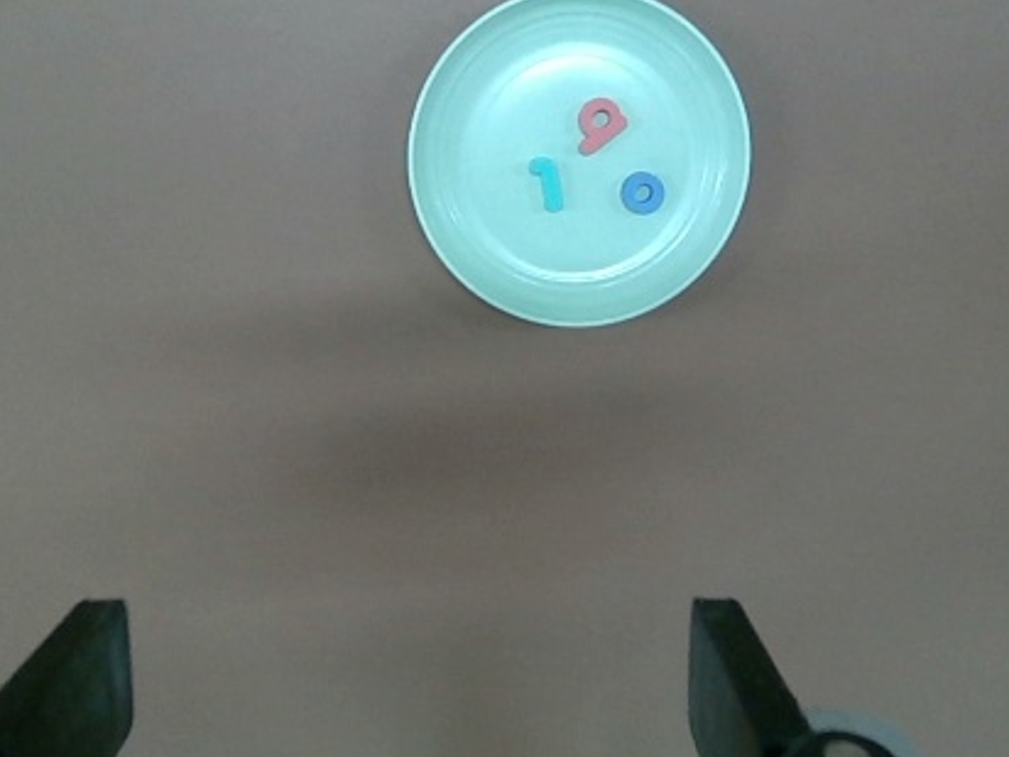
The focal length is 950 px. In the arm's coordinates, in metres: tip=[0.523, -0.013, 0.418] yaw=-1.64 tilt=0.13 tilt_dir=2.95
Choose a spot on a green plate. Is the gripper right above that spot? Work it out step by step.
Green plate: at (503, 253)
Spot straight below the gripper: (466, 217)
Offset right in the picture ≈ 0.021 m
Offset up in the picture ≈ -0.023 m
Picture right, in the arm's axes = (cos(yaw), sin(yaw)) = (cos(-1.64), sin(-1.64)) = (-0.069, -0.998)
Picture up, in the arm's axes = (-sin(yaw), cos(yaw)) = (0.998, -0.069)
Move = offset right * picture right + offset up * picture up = 0.021 * (-0.069, -0.998) + (-0.023) * (0.998, -0.069) = (-0.024, -0.019) m
Target = tip + move = (0.523, -0.013) + (-0.024, -0.019) = (0.499, -0.032) m
Length of the move = sqrt((-0.024)^2 + (-0.019)^2) = 0.031 m
Lined up (within 0.02 m)? 0.031 >= 0.02, so no
